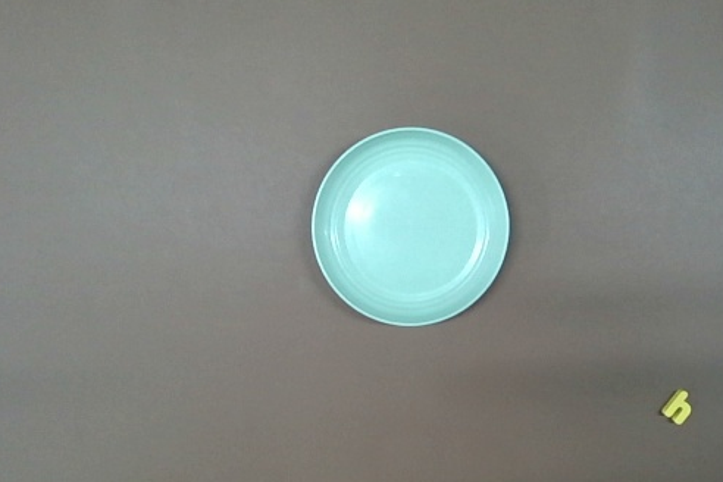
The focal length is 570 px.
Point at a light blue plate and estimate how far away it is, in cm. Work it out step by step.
Location: (410, 224)
Opposite edges: (312, 227), (509, 227)
Span in pixels = 509 - 312 = 197 px
Physical span ≈ 20.0 cm
Distance = focal length · physical span / span in pixels = 570 · 20.0 / 197 = 57.9 cm
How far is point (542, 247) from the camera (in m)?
0.603
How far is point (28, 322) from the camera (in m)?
0.626
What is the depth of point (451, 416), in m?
0.630
